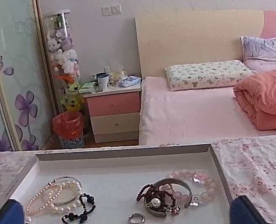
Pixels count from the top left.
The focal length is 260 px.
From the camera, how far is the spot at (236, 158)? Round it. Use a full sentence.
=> The spot at (236, 158) sits 0.44 meters from the camera.
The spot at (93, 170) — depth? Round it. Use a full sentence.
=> The camera sees the spot at (93, 170) at a depth of 0.45 meters.
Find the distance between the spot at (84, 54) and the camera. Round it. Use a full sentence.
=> The distance from the camera to the spot at (84, 54) comes out to 2.34 meters.
